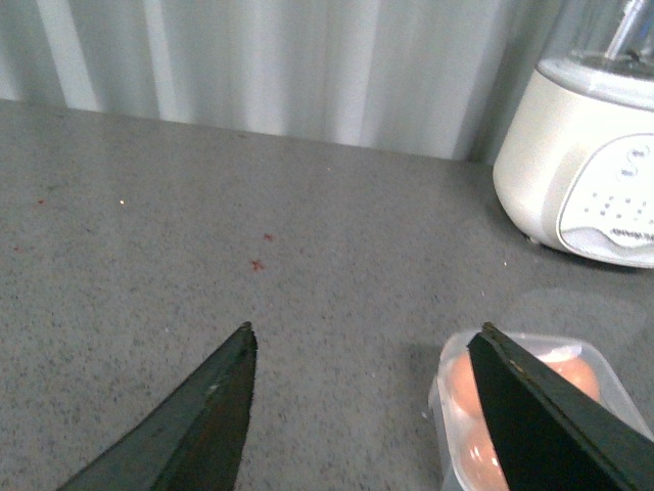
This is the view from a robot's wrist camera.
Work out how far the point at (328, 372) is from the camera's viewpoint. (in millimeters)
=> Somewhere near 285 mm.
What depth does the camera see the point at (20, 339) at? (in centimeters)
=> 28.2 cm, roughly.
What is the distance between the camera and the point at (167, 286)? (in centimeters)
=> Somewhere near 34.2 cm.
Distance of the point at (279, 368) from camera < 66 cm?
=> Yep
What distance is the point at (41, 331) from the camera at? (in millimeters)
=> 289 mm, roughly.
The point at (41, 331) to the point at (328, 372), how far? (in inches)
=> The distance is about 8.1 in.
